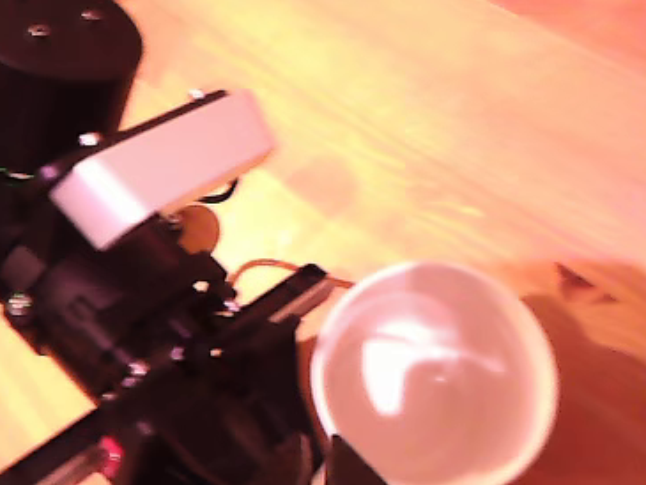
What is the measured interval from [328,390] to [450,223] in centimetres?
14.2

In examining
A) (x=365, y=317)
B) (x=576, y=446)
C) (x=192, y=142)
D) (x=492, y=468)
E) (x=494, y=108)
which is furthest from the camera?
(x=494, y=108)

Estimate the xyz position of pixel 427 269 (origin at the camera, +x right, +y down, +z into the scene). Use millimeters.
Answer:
(36, 10, 282)

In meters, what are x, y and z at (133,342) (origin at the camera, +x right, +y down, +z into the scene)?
(-0.062, 0.033, 0.262)

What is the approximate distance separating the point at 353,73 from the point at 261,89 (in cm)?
5.6

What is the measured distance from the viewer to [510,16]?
1.372ft

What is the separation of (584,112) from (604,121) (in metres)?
0.010

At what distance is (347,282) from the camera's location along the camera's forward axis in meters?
0.397

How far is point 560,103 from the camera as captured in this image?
1.278ft

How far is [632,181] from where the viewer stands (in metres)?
0.363

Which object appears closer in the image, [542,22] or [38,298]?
[38,298]

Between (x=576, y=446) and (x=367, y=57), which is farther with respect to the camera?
(x=367, y=57)

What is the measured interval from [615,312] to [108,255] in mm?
211

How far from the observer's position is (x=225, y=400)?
0.879 ft

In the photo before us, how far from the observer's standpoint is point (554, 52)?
1.314ft

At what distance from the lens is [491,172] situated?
39.1 cm

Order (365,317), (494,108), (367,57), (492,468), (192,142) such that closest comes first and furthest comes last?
(192,142)
(492,468)
(365,317)
(494,108)
(367,57)

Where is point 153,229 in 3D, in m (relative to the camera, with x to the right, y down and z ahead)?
(-0.062, -0.005, 0.293)

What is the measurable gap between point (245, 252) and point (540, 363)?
19.8cm

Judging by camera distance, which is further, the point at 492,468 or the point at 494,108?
the point at 494,108

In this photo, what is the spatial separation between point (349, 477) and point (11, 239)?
0.202 metres

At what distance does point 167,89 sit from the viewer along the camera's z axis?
49.6cm

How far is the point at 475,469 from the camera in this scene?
0.266 meters
